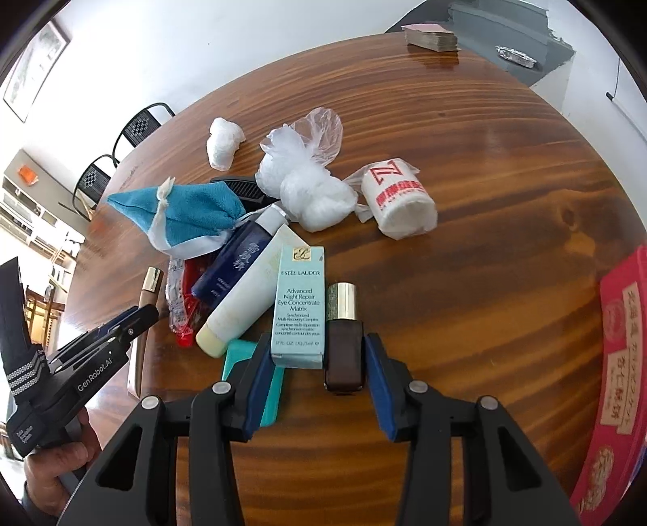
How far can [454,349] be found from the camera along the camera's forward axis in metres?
0.122

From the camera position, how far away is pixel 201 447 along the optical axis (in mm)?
48

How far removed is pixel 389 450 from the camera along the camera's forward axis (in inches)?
4.32

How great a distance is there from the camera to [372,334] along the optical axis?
11.3 cm

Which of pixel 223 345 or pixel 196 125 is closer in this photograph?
pixel 223 345

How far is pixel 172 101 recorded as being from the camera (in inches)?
50.76

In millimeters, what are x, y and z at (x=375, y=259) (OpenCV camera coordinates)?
(37, -11, 158)

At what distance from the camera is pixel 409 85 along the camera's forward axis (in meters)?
0.234

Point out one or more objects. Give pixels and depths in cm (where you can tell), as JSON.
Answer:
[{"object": "navy bottle", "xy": [234, 263], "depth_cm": 16.5}, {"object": "pale green carton", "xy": [299, 299], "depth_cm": 11.6}, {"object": "red box", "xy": [614, 384]}, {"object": "white wad", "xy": [222, 141], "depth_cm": 23.3}, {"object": "white tube", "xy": [246, 299], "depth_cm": 15.6}, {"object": "brown gold-capped bottle", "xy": [343, 347], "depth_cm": 10.8}]

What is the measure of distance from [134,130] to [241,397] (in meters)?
2.095

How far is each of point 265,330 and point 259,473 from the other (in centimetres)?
10.1

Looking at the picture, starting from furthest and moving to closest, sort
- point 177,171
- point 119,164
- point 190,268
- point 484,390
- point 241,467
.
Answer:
point 119,164, point 177,171, point 190,268, point 241,467, point 484,390

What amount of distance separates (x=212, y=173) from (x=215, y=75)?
169.7 cm

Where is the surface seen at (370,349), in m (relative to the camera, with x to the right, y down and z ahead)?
(0.022, 0.031, 0.102)

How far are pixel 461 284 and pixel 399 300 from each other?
0.135ft

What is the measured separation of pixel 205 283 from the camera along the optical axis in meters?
0.162

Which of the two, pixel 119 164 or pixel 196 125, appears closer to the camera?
pixel 196 125

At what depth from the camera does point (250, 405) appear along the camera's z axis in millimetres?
69
